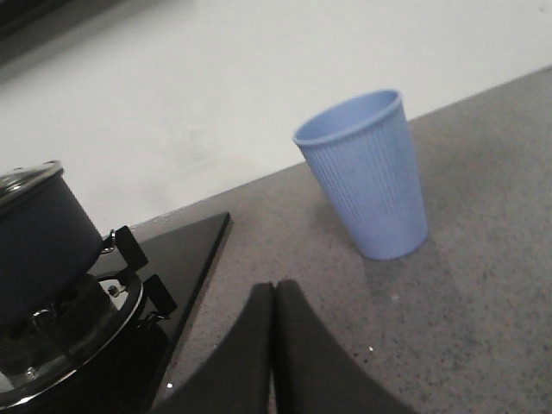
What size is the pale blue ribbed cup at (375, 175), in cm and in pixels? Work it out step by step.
Real span ≈ 12.7 cm
Edges: (340, 103), (413, 250)
Apparent span = sqrt((413 - 340)^2 + (250 - 103)^2) = 164 px
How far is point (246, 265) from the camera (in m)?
0.401
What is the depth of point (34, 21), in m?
0.551
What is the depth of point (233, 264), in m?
0.414
